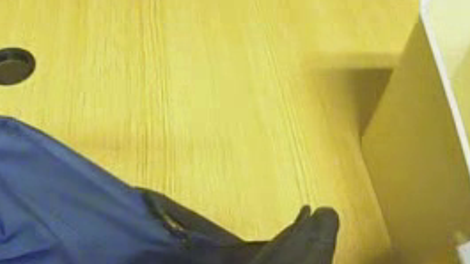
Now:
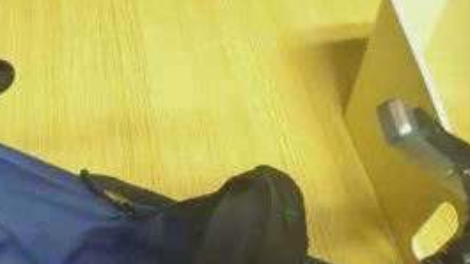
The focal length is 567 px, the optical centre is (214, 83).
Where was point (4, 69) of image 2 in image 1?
[25, 60]
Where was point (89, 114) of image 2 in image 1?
[106, 113]
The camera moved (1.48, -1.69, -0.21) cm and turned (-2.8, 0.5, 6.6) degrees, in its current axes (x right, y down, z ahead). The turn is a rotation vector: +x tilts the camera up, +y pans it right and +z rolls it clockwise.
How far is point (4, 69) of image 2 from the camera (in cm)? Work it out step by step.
Match in image 1: (25, 60)
Lens distortion: too large to triangulate
Depth: about 60.1 cm
